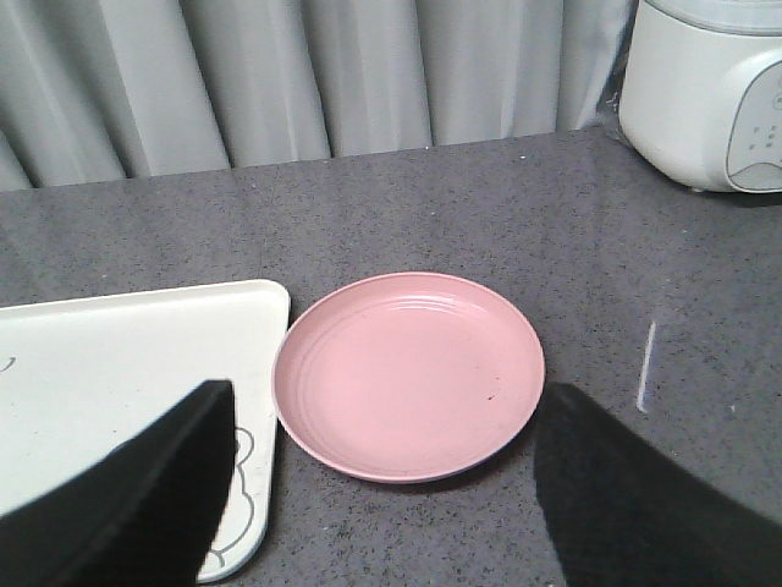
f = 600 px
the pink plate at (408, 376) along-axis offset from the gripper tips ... 29.9cm.
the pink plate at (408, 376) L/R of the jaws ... Right.
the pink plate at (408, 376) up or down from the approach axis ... Down.
